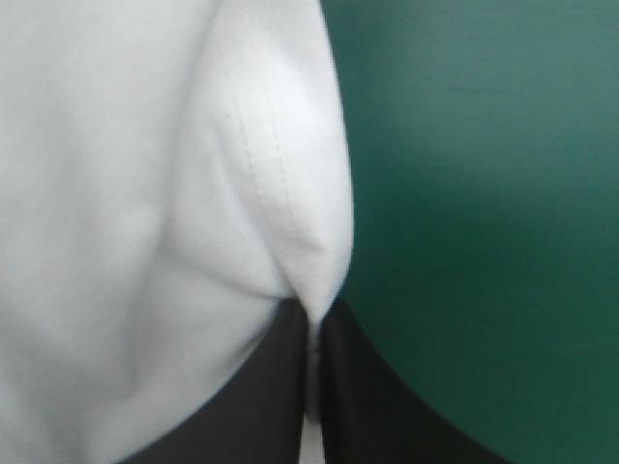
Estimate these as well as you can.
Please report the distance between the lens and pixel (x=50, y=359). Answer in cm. Approx. 12.3 centimetres
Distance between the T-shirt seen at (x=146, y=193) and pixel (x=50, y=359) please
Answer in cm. Approx. 5.2 centimetres
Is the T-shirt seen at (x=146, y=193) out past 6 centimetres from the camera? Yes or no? Yes
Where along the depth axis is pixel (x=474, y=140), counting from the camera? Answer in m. Approx. 0.100 metres
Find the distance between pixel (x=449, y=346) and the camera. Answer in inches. Approx. 4.8 inches
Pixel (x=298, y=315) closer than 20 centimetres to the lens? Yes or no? Yes
